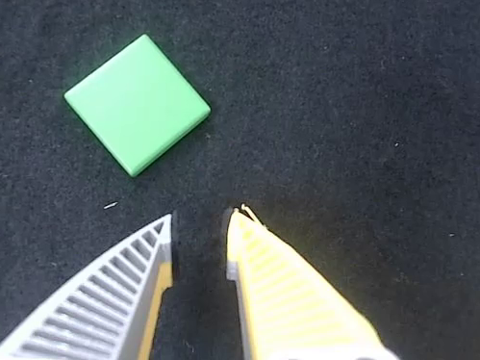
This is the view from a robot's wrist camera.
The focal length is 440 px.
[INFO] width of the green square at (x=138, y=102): 3.4 cm
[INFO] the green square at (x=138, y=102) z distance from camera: 14.0 cm
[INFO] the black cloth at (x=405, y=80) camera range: 15.8 cm
